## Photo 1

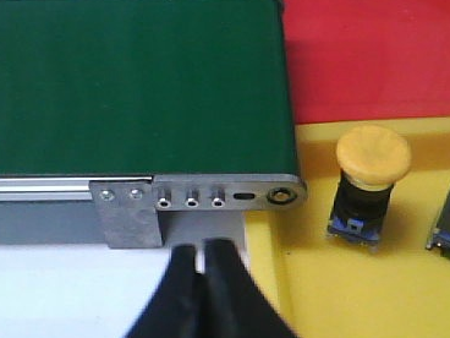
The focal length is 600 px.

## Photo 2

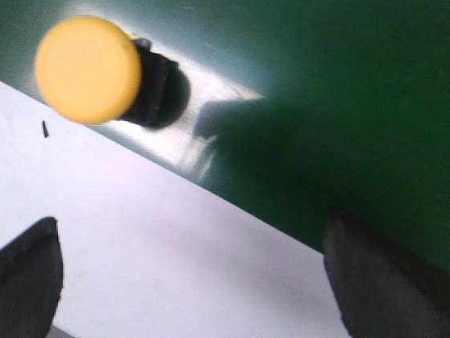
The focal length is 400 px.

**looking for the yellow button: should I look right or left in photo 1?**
right

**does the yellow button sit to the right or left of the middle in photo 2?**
left

